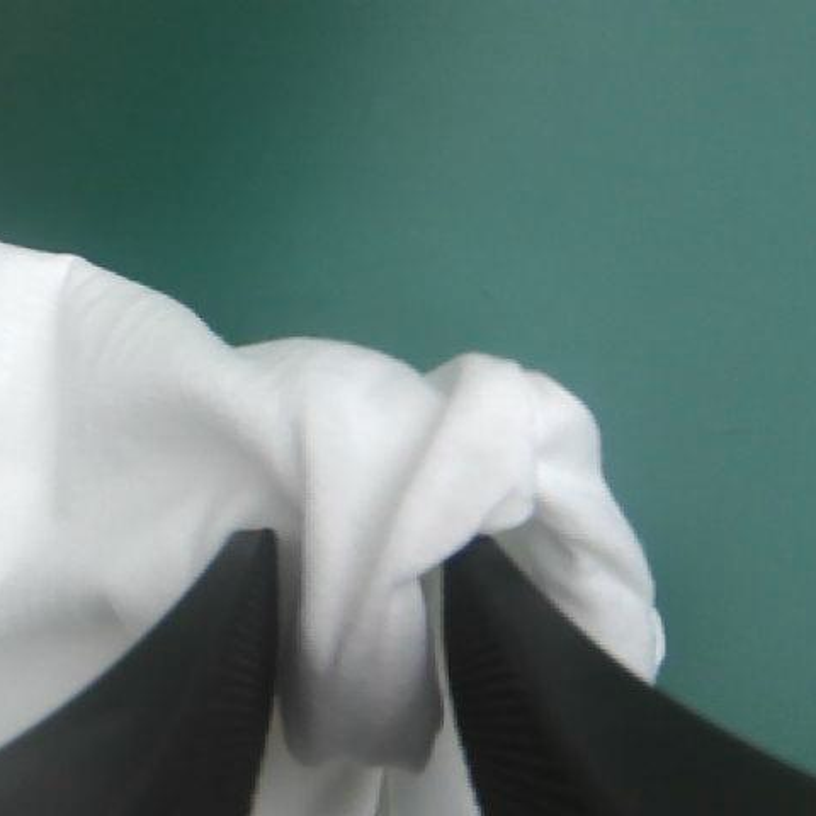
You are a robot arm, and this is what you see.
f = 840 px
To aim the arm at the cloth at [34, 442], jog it 5.7 centimeters left and 0.7 centimeters up.
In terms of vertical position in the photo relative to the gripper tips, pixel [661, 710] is further down.
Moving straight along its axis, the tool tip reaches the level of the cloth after 3.5 centimeters.
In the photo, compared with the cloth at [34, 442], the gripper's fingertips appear lower.
